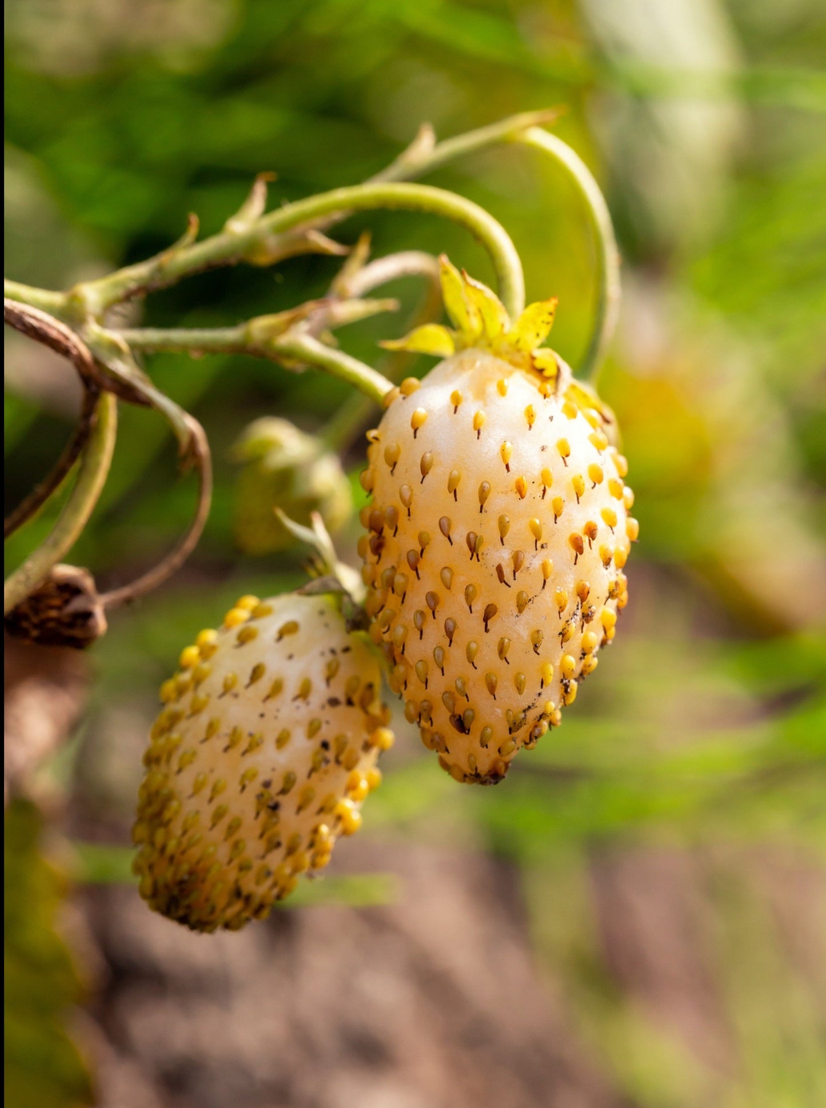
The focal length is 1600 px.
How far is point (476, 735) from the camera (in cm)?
6.9
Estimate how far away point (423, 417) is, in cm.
6.8
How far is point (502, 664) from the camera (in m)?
0.068
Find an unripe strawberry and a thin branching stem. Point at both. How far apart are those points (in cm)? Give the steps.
Unripe strawberry: pixel (495, 534), depth ≈ 6.8 cm
Thin branching stem: pixel (601, 243), depth ≈ 7.9 cm
Gap across the image ≈ 1.6 cm
Depth gap = 7.9 − 6.8 = 1.1 cm
Total distance = √(gap across the image² + depth gap²) = √(1.6² + 1.1²) = 1.9 cm
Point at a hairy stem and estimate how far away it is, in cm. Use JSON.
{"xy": [306, 215], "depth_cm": 7.3}
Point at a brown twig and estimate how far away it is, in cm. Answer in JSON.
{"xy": [188, 536], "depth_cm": 7.8}
